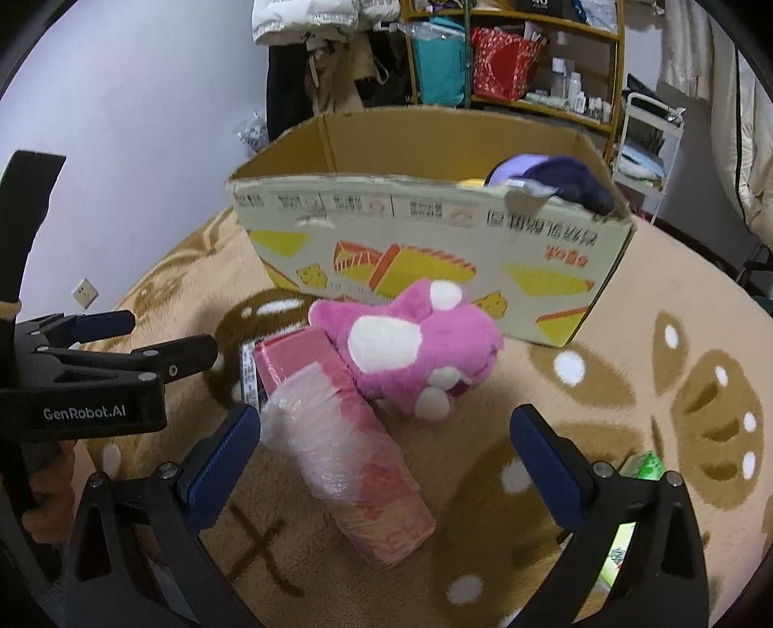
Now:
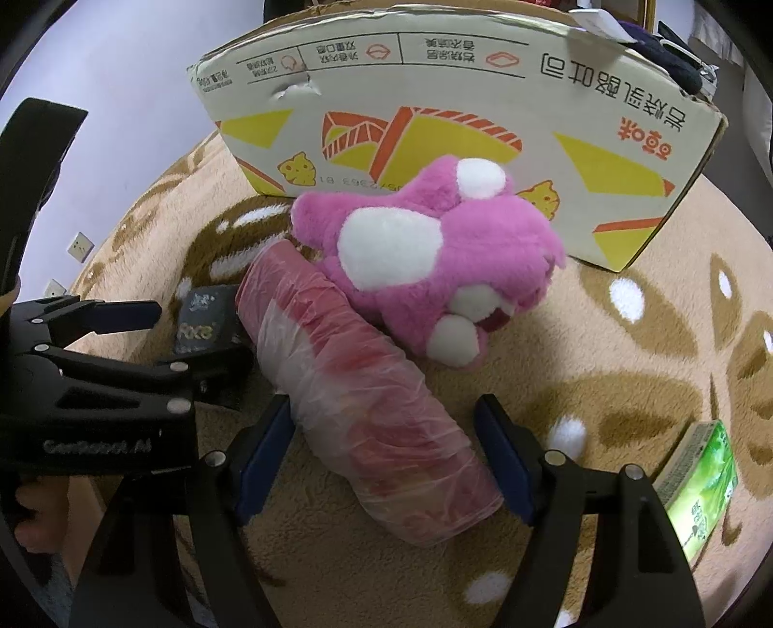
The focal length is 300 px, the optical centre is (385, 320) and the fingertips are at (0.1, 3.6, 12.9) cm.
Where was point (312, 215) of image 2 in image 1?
[327, 318]
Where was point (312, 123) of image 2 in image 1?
[326, 247]
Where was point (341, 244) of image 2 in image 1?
[350, 341]
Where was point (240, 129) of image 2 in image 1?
[268, 240]
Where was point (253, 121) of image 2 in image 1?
[279, 236]
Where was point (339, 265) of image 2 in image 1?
[349, 356]
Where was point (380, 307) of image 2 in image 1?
[380, 384]
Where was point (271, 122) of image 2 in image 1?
[294, 241]
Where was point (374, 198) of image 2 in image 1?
[374, 308]
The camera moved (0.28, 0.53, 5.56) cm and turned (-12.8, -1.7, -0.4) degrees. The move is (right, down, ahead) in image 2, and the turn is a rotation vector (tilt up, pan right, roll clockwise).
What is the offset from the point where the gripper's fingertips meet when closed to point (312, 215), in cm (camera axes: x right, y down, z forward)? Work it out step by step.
In image 1: (327, 318)
Lens distortion: too large to triangulate
Estimated depth ≈ 12.1 cm
Right of the camera ≈ -3.1 cm
Down from the camera ≈ -4.6 cm
Offset = (right, down, depth) - fingertips = (-3.1, -4.6, 12.1) - (0.1, 3.6, 12.9) = (-3.2, -8.2, -0.8) cm
Between the fingers? no
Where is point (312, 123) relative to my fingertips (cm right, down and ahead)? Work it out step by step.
In image 1: (326, 247)
Lens distortion: too large to triangulate
Estimated depth ≈ 11.5 cm
Right of the camera ≈ -3.4 cm
Down from the camera ≈ -9.2 cm
Offset = (right, down, depth) - fingertips = (-3.4, -9.2, 11.5) - (0.1, 3.6, 12.9) = (-3.5, -12.8, -1.4) cm
Between the fingers? no
